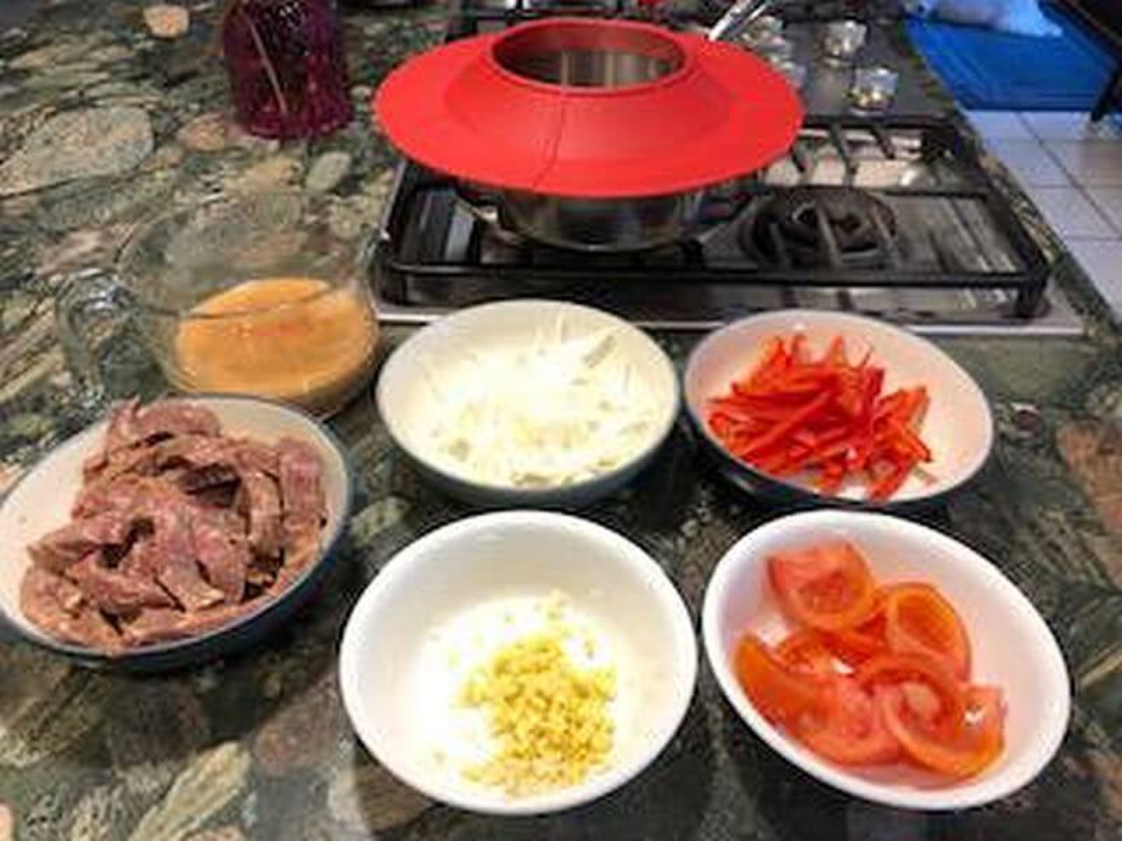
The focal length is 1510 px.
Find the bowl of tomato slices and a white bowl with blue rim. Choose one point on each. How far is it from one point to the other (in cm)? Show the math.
Bowl of tomato slices: at (887, 659), depth ≈ 62.4 cm
White bowl with blue rim: at (902, 369), depth ≈ 78.0 cm
Difference in the image plane ≈ 13.2 cm
Depth difference = 78.0 - 62.4 = 15.6 cm
Straight-line distance = √(difference in the image plane² + depth difference²) = √(13.2² + 15.6²) = 20.4 cm
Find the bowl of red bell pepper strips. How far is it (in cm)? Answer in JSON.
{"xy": [836, 411], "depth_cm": 73.3}
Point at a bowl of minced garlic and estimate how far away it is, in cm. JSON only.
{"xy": [519, 663], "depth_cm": 64.4}
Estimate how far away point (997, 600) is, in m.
0.637
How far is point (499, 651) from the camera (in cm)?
66.1
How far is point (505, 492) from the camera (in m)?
0.687
